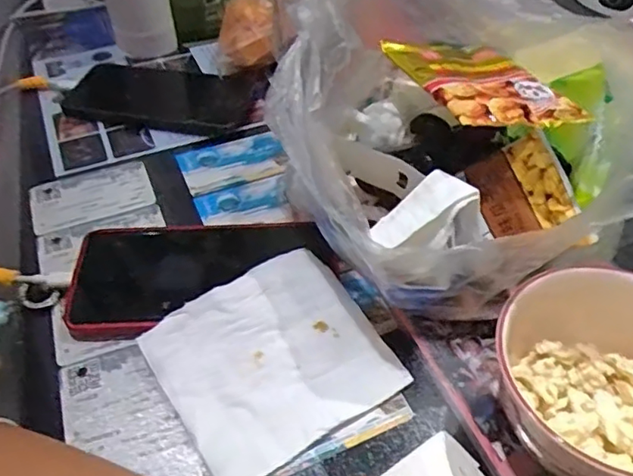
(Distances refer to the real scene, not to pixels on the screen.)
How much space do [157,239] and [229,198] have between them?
0.231 ft

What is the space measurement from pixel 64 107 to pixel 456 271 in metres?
0.409

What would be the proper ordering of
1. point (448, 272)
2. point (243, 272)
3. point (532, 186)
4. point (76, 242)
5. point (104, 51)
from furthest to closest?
point (104, 51) > point (76, 242) > point (243, 272) > point (532, 186) > point (448, 272)

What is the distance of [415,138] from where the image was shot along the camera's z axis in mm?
395

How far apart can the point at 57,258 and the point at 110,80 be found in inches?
8.50

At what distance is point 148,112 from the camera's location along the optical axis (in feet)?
1.719

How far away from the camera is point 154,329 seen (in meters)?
0.354

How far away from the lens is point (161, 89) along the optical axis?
0.558 metres

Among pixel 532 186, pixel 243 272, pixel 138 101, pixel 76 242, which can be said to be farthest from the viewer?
pixel 138 101

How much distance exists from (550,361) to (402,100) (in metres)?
0.200

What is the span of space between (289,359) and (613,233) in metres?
0.210

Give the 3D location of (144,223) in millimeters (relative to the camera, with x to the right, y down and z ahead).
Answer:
(-124, -10, 429)

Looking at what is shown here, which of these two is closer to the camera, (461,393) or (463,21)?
(461,393)

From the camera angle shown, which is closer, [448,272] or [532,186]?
[448,272]

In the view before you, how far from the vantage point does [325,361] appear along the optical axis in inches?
13.72

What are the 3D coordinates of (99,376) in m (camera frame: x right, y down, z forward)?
(-0.127, 0.081, 0.349)

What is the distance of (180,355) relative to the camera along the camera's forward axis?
345mm

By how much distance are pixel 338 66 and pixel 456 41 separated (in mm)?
104

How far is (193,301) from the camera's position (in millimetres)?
361

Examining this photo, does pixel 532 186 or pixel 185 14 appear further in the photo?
pixel 185 14

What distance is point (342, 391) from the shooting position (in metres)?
0.339

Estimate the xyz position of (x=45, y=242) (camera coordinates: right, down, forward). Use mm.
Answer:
(-193, 4, 425)

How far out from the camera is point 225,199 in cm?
45.3
